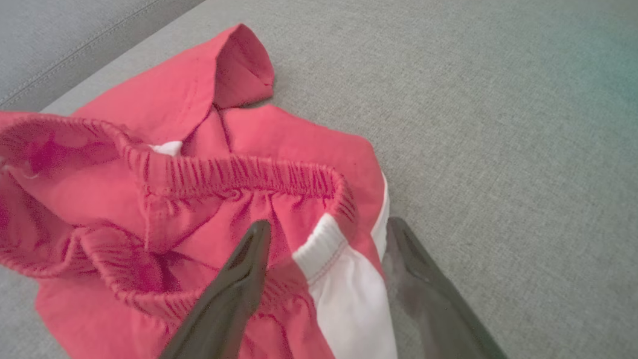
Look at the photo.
Tell me how far into the scene point (609, 208) sits, measured from the camera. Answer in cm. No need to be exact.

Approx. 15 centimeters.

Tell me how far into the scene point (206, 129) sits, measured from the camera. Answer in cm. No need to be exact.

Approx. 15 centimeters.

Tell me how far into the scene point (273, 181) sits, measured from the camera. Answer in cm. No need to be exact.

Approx. 13 centimeters.

Tell me how far into the scene point (38, 356) sits, measured from the camera. Answer in cm. No need to be exact.

Approx. 13 centimeters.

Tell me how far into the scene point (32, 40) sits, measured from the camera. Answer in cm. No need to be exact.

Approx. 38 centimeters.

Tell me how far into the scene point (635, 135) sits, measured from the camera. Answer in cm. No need to be exact.

Approx. 18 centimeters.

